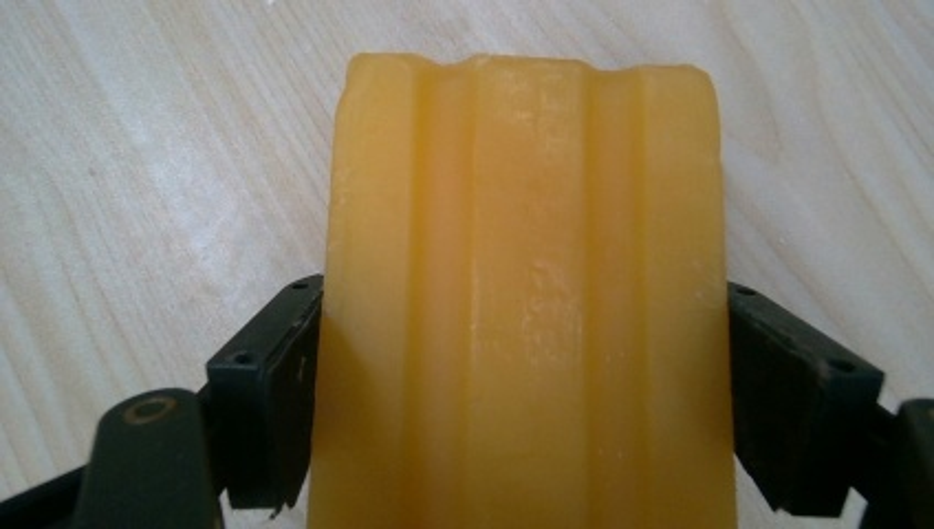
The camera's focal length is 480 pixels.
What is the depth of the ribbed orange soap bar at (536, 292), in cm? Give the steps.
True span: about 6.7 cm
Endpoints: (327, 292), (725, 292)
Span in pixels = 725 - 327 = 398 px
Distance = focal length * true span / span in pixels = 480 * 6.7 / 398 = 8.1 cm
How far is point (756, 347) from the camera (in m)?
0.075
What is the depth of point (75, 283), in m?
0.113
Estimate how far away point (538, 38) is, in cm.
12.3
